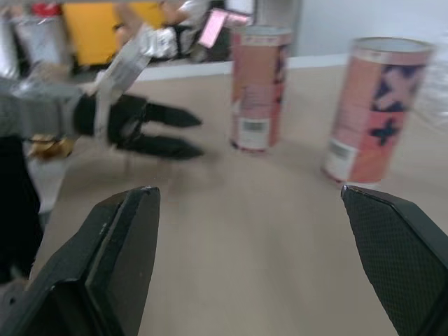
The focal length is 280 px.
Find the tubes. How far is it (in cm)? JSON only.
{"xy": [374, 108], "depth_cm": 25.2}
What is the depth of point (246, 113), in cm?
33.8
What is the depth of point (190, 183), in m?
0.318
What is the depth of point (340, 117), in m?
0.287
